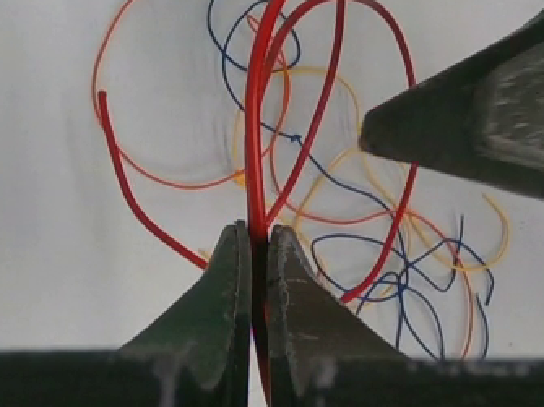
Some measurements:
**Pixel (497, 135) is how far from the camera?**
around 9.9 cm

**From this vantage point, how far off is pixel (306, 15)?**
around 42.8 cm

**Compared with pixel (119, 161), is pixel (520, 245) closer to the camera? Reply YES or NO.**
NO

**Is pixel (140, 192) out past 90 cm from the camera? Reply YES or NO.**
NO

**Less than 2 cm from the camera: is that where pixel (43, 394) is? Reply YES or NO.**
NO

